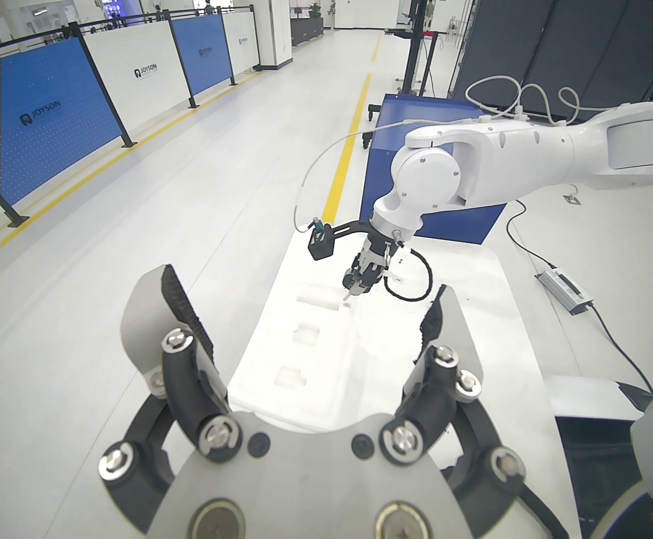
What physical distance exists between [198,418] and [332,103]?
421.8 centimetres

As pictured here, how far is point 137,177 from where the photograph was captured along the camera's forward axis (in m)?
2.238

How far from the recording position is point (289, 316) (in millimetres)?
526

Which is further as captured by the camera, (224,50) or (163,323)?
(224,50)

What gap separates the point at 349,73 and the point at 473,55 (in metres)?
2.591

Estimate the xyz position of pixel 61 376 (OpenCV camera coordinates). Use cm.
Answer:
(-116.3, 47.4, 103.8)

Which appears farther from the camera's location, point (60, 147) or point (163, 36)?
point (163, 36)

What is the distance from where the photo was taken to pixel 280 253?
1.548 meters

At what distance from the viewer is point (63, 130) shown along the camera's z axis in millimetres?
2146

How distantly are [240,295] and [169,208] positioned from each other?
110.8 cm

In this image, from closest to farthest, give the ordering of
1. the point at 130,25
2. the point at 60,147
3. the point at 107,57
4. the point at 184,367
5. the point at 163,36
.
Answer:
the point at 184,367 < the point at 60,147 < the point at 107,57 < the point at 130,25 < the point at 163,36

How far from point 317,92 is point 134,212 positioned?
3.498m

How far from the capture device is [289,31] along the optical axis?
5.054 m

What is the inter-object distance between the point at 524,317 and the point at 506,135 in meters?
1.389

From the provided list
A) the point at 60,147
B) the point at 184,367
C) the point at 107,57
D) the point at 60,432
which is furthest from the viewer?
the point at 107,57

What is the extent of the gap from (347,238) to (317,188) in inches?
56.22

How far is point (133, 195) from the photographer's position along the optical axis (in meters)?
2.032

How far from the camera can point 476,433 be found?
7.2cm

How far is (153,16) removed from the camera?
2.787 metres

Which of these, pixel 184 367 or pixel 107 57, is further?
pixel 107 57

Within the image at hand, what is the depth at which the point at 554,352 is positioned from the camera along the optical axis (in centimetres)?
110.8

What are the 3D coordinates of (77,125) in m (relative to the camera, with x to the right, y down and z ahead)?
(-2.376, -1.504, 2.256)

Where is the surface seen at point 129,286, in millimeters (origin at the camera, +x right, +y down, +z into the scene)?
(-1067, 71, 1387)
